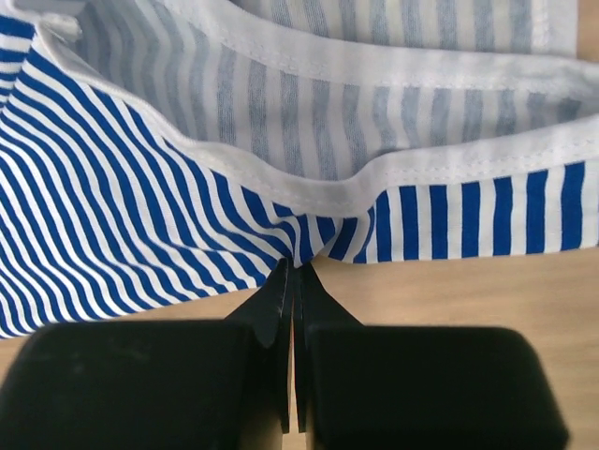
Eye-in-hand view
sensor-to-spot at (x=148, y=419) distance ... 30 millimetres.
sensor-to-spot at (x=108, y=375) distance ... 32 millimetres.
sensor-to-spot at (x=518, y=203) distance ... 125 millimetres.
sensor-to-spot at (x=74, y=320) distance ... 203 millimetres.
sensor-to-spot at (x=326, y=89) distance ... 120 millimetres.
